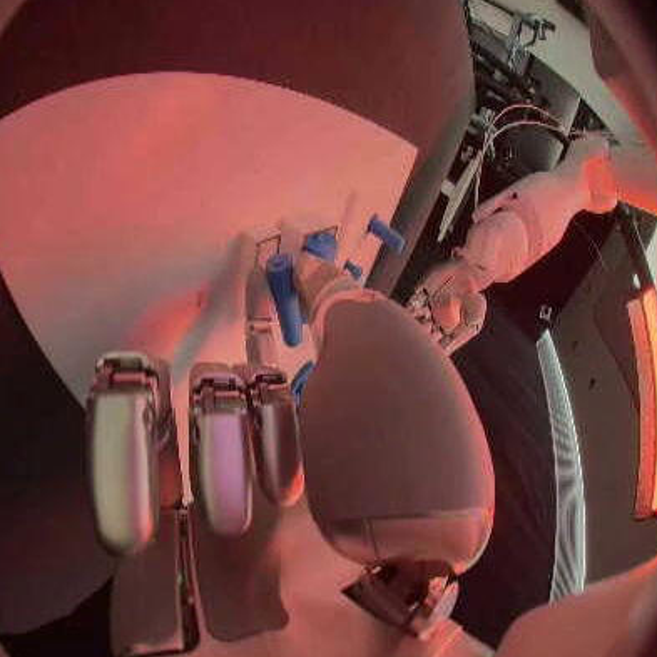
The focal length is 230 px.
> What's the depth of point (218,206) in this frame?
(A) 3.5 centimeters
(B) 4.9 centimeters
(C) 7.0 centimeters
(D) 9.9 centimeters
(D)
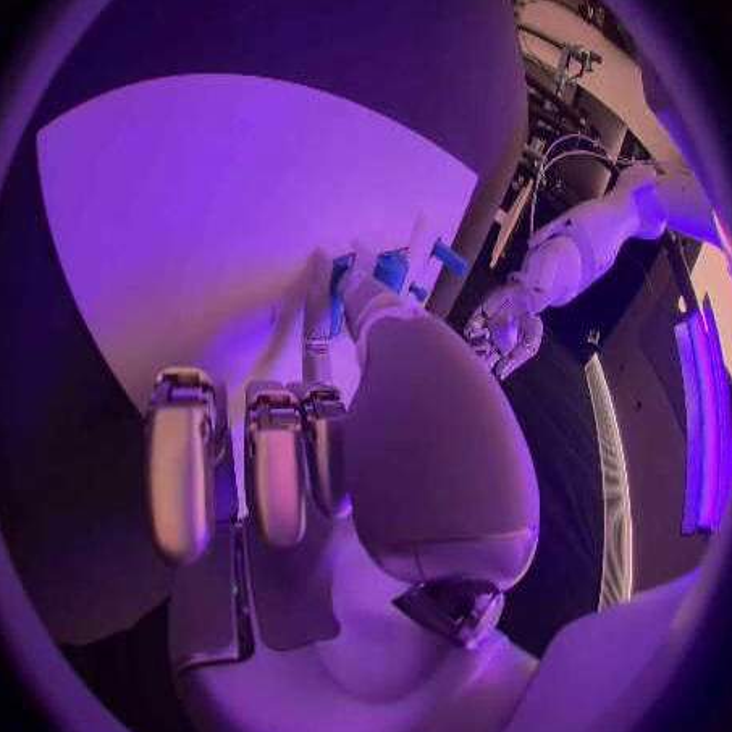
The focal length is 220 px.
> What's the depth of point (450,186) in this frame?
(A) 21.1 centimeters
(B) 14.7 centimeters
(A)
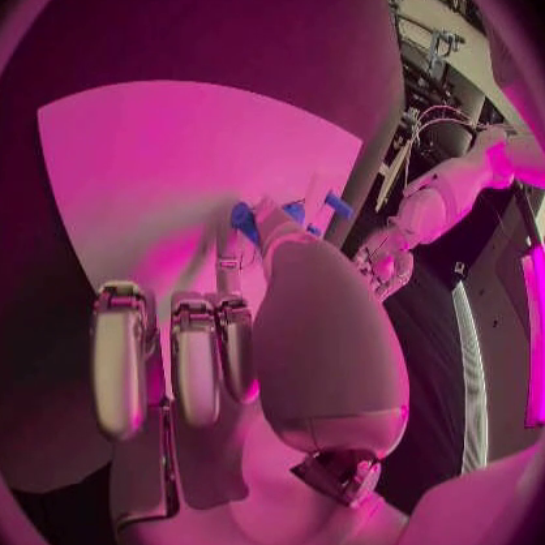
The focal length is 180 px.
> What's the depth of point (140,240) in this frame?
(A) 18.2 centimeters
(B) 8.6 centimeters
(B)
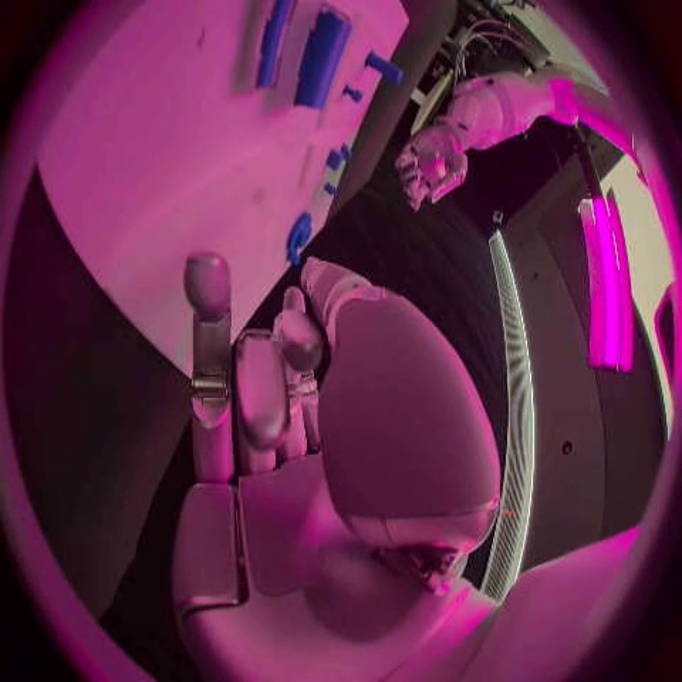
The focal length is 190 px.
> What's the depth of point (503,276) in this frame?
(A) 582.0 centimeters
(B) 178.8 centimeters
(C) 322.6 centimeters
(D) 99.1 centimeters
(B)
